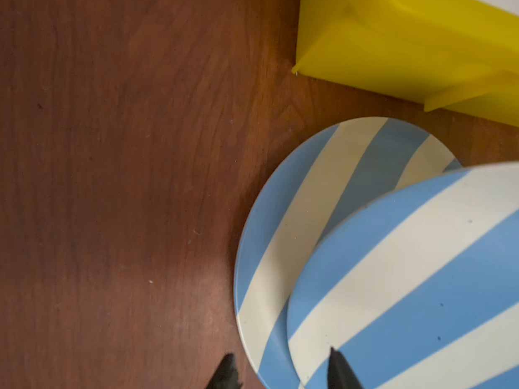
how much further forward from the jaw tips to the blue-white striped plate seen at (498, 295)
Give it in centimeters. A rough figure will do.
=> 4
distance left right from fingers to the blue-white striped plate seen at (498, 295)? Give it in centimeters. A rough figure will do. Positive means right.
=> +10
